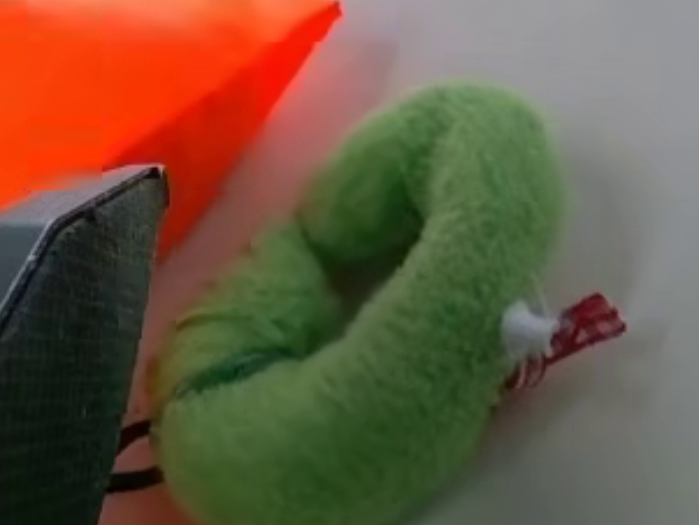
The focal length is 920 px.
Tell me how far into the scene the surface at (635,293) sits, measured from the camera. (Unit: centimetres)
~13.7 centimetres
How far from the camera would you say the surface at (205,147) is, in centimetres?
~15.8 centimetres
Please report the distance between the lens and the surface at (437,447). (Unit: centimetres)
~12.7 centimetres
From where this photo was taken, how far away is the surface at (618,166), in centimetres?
~15.1 centimetres
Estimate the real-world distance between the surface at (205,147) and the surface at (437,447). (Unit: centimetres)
~6.6 centimetres
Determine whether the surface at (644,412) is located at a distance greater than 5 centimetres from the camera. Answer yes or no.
Yes
